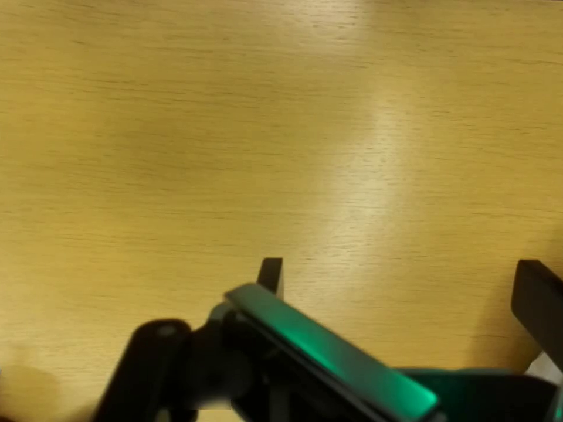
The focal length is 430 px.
In this image, the depth of the spot at (381,68) is roughly 32.3 cm.
From the viewpoint of this photo, the spot at (108,375) is 42.8 cm away.
The range offset of the spot at (56,383) beyond the spot at (251,116) is 9.2 cm.
From where the picture was taken, the spot at (417,91) is about 32.7 cm away.
From the viewpoint of this photo, the spot at (271,111) is 33.8 cm away.
The range from the camera to the spot at (201,137) is 34.8 cm.
